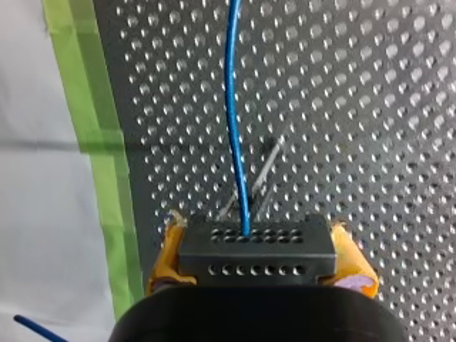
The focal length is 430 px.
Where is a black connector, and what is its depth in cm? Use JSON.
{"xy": [258, 245], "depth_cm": 11.7}
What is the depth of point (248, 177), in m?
0.413
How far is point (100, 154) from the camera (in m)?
0.438
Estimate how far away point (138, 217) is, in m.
0.458
